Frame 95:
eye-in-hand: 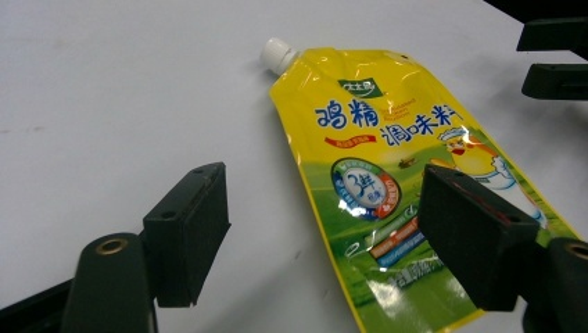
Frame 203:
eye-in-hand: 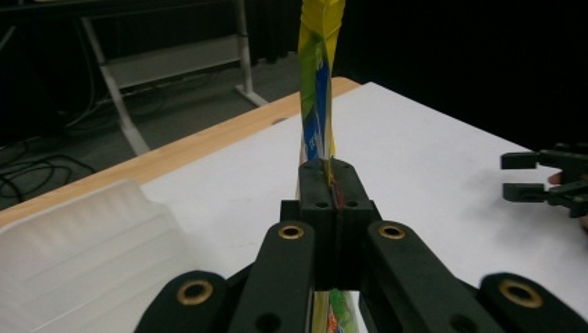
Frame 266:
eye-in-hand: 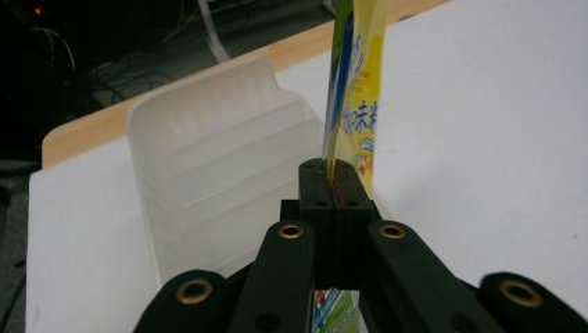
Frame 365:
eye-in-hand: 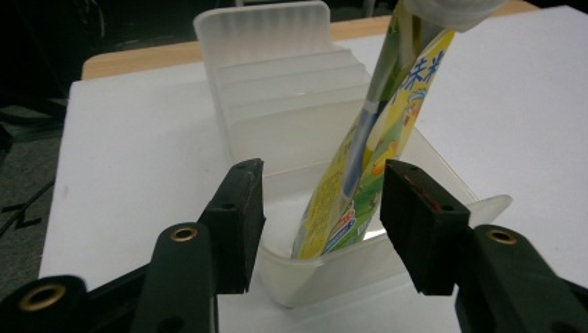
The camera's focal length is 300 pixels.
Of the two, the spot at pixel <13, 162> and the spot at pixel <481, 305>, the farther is the spot at pixel <13, 162>.
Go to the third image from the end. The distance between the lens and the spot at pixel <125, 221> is 316 millimeters.
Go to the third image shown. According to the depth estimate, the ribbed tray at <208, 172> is 224 millimeters from the camera.
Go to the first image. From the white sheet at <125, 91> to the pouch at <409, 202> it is 182 millimeters.
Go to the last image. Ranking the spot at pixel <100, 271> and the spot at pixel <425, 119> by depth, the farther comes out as the spot at pixel <425, 119>.
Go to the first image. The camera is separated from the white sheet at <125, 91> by 187 millimeters.
